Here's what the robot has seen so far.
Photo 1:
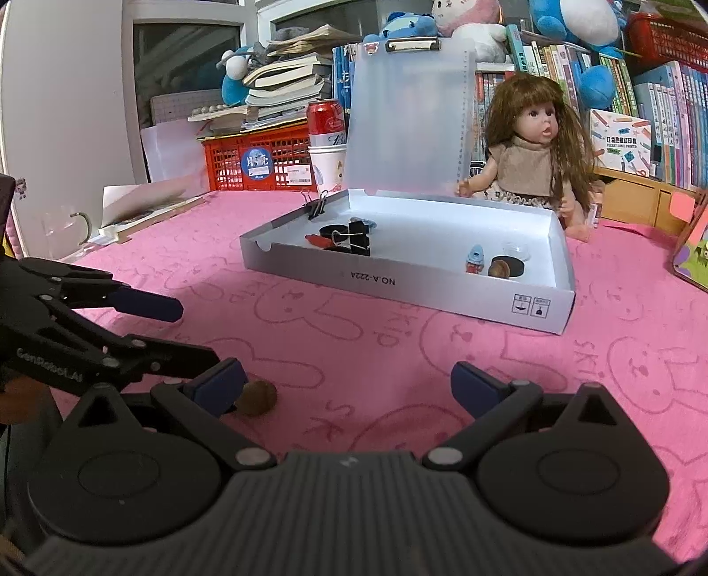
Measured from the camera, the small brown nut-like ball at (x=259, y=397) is 158 millimeters away.
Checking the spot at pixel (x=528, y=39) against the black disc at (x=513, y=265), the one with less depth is the black disc at (x=513, y=265).
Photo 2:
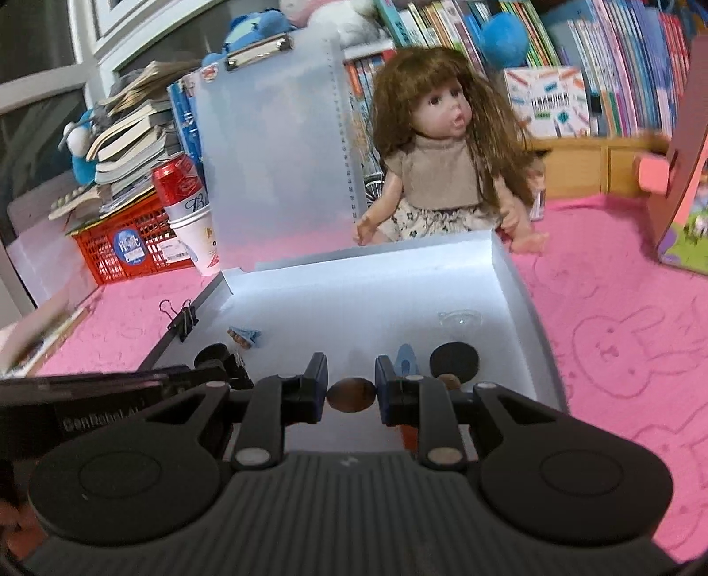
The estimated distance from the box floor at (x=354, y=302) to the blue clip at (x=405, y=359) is 97 millimeters.
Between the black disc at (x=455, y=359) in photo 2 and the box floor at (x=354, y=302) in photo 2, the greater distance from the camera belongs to the box floor.
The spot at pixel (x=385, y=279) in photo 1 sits 247 millimeters from the camera.
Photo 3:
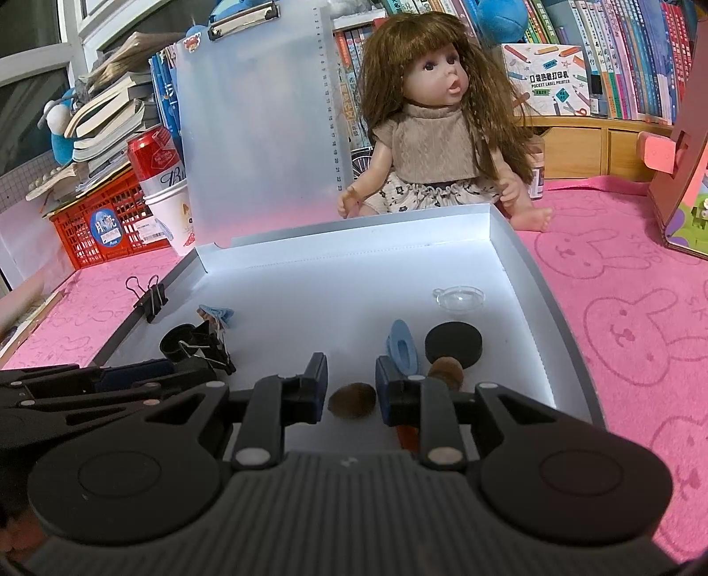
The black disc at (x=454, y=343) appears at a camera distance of 173 millimeters.
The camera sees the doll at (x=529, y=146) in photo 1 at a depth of 382 millimeters.
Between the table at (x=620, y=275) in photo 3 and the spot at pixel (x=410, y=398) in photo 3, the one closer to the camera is the spot at pixel (x=410, y=398) in photo 3.
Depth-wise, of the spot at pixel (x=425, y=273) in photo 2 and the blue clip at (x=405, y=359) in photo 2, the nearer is the blue clip at (x=405, y=359) in photo 2.
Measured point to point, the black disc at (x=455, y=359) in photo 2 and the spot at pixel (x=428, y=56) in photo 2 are 275 millimeters apart.
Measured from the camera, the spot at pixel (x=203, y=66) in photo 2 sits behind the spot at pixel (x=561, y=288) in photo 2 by 156 millimeters.
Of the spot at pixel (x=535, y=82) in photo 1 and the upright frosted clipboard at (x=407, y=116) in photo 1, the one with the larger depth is the upright frosted clipboard at (x=407, y=116) in photo 1.
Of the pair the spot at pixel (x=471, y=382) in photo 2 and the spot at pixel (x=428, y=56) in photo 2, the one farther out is the spot at pixel (x=428, y=56) in photo 2.
